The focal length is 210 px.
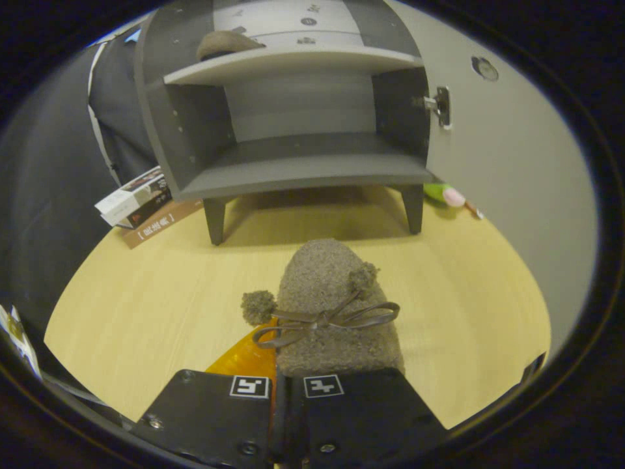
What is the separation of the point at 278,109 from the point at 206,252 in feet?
1.317

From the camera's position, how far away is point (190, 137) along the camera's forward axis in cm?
25.3

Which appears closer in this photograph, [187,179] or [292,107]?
[187,179]

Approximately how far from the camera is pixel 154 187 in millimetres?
361

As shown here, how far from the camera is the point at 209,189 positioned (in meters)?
0.249

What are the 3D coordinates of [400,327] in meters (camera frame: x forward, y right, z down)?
(0.201, 0.104, 0.119)

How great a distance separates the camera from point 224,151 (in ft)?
1.258

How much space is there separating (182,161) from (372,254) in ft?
1.081

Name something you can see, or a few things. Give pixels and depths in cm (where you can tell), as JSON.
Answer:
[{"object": "light wooden tabletop", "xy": [155, 299], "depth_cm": 23.4}, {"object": "grey shoe cabinet", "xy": [305, 172], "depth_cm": 26.8}, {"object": "brown fuzzy shoe", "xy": [331, 293]}]

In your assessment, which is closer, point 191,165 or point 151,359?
point 151,359

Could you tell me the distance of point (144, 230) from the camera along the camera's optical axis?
35.9 centimetres

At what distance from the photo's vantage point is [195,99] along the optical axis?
0.242 metres

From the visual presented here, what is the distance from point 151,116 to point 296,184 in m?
0.225

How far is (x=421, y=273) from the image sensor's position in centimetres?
27.4

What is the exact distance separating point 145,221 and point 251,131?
35.7 centimetres

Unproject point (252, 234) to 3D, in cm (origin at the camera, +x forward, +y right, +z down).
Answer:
(37.3, -10.8, -0.1)

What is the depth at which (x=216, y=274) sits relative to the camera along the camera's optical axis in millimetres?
289
